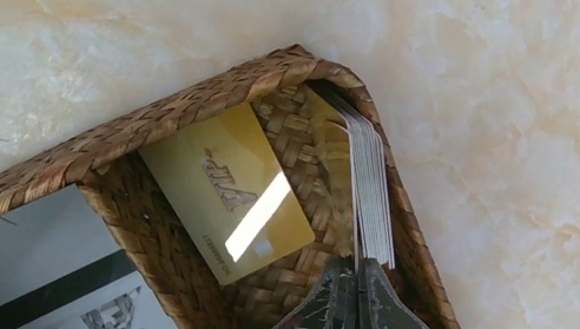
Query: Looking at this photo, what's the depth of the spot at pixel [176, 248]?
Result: 22.1cm
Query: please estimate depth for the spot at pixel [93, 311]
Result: 25.1cm
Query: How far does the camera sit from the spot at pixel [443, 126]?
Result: 27.0cm
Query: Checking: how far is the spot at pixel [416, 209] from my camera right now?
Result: 27.9cm
